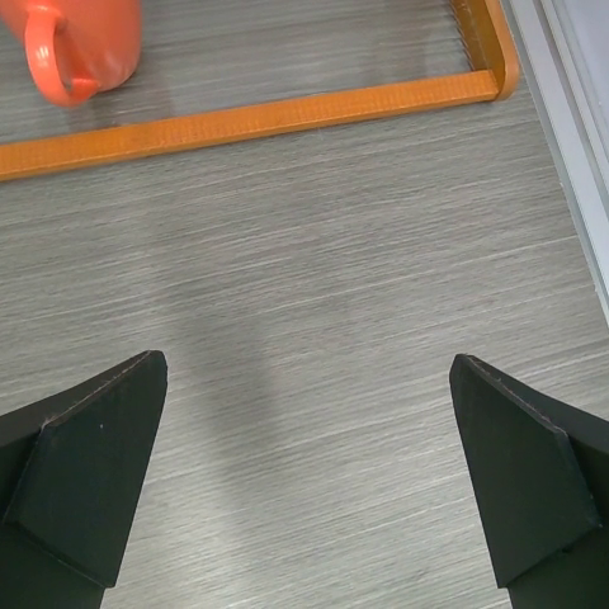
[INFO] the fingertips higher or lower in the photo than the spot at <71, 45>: Lower.
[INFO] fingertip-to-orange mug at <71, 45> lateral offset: 124 mm left.
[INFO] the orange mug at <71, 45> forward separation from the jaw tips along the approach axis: 185 mm.
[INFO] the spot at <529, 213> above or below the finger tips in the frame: Above.
